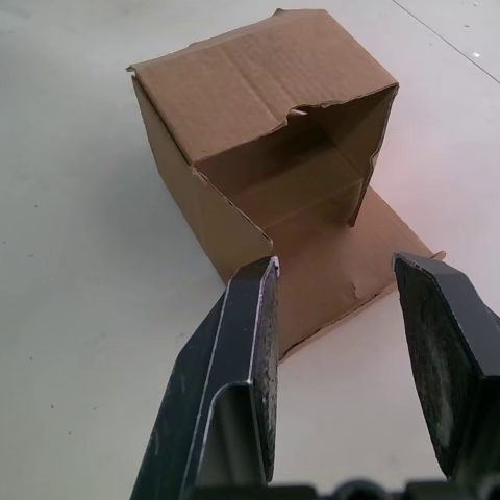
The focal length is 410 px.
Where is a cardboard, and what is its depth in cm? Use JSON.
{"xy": [265, 115], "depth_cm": 16.7}
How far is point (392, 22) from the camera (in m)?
0.332
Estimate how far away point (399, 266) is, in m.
0.103
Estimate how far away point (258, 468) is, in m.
0.068
